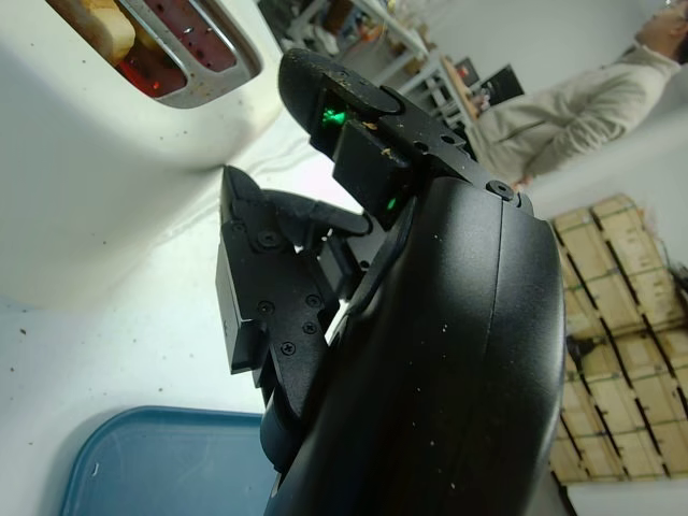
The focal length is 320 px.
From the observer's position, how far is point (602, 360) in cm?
241.1

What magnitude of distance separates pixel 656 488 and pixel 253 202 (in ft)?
12.000

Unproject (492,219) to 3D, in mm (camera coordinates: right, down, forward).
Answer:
(35, -7, 71)

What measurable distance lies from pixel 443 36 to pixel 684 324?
128.09 inches

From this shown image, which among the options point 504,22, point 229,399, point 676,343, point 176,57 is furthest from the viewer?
point 504,22

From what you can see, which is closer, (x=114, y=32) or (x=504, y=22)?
(x=114, y=32)

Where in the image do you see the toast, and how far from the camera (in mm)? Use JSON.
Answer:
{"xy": [102, 23], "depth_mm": 104}

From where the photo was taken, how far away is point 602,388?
2411 mm

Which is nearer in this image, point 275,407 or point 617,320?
point 275,407

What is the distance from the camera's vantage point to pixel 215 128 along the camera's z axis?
116 mm

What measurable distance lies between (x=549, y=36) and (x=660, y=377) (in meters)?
2.920

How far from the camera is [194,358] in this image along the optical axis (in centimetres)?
23.7

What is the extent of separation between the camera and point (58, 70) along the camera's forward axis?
82 millimetres

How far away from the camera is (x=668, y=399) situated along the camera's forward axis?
2.191 metres

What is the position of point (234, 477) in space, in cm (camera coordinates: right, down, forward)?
(-6.7, 15.6, 22.2)

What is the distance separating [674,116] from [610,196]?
2.395 ft

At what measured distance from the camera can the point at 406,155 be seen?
90 mm

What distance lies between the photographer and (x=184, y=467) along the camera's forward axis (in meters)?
0.203
